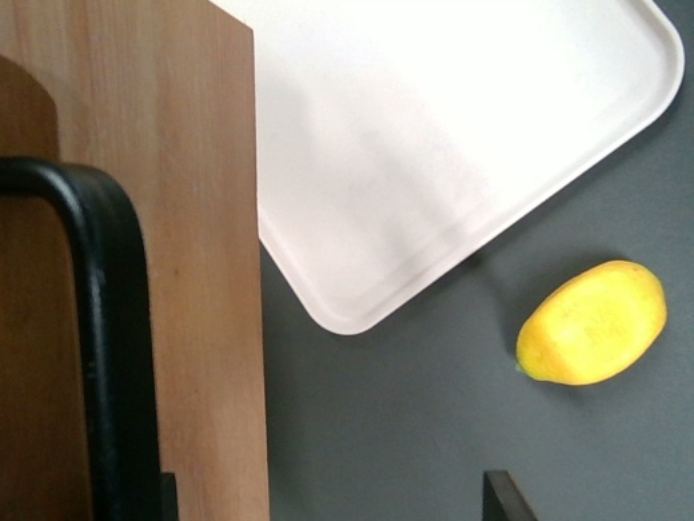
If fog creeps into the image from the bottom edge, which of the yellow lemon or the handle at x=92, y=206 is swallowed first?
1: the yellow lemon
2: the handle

1: the yellow lemon

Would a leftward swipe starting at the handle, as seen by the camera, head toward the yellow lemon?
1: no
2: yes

1: no

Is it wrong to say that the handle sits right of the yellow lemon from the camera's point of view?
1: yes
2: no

1: yes

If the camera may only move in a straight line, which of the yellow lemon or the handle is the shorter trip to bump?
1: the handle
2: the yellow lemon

1: the handle

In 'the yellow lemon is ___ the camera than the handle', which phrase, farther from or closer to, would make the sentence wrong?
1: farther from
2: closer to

2: closer to

